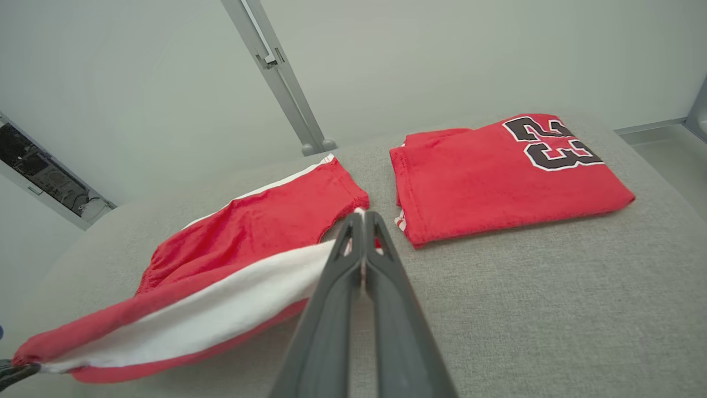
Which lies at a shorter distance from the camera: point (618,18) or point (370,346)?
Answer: point (370,346)
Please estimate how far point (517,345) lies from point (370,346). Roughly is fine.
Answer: around 110 mm
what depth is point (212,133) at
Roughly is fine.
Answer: around 832 mm
